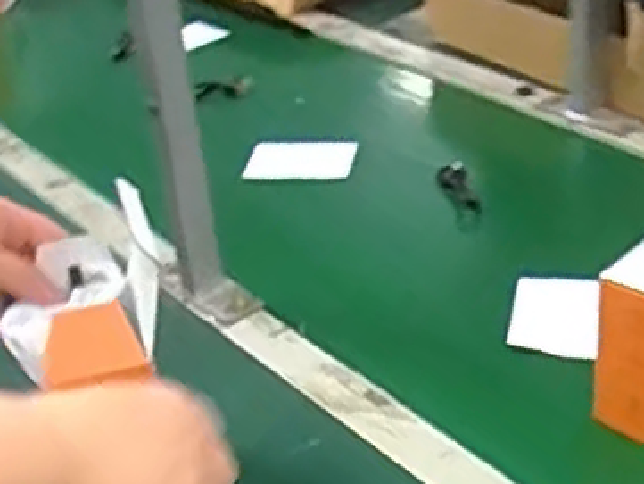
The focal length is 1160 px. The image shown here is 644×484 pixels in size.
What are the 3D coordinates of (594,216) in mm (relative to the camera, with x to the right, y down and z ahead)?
(250, -23, 1060)

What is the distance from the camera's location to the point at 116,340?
2.063 ft

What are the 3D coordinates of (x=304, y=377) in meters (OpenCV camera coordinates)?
(-0.012, 0.093, 0.787)

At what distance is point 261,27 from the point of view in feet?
4.502

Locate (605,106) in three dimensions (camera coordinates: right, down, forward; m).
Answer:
(0.260, -0.124, 1.064)

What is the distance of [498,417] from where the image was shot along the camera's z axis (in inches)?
31.57

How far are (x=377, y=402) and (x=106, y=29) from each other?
3.000 ft

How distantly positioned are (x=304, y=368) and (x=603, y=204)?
0.391 metres

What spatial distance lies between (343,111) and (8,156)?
358 mm

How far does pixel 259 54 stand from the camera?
1.325 metres

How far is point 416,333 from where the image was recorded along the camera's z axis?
0.843 meters

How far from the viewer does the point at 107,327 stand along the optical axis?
2.068ft

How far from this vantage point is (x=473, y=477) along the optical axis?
2.285 ft

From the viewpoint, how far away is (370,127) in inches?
49.61

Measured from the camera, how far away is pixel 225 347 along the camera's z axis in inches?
32.59

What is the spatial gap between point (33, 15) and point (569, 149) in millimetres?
746

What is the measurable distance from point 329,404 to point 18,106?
91.4 centimetres

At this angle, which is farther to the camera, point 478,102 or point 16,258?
point 478,102

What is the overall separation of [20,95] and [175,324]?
0.779 metres

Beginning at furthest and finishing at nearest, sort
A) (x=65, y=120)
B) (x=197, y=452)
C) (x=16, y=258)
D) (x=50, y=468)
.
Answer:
(x=65, y=120)
(x=16, y=258)
(x=197, y=452)
(x=50, y=468)

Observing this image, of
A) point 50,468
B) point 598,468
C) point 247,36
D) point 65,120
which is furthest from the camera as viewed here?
point 65,120

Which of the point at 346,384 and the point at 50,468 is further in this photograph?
the point at 346,384

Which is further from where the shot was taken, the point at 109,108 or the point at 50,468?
the point at 109,108
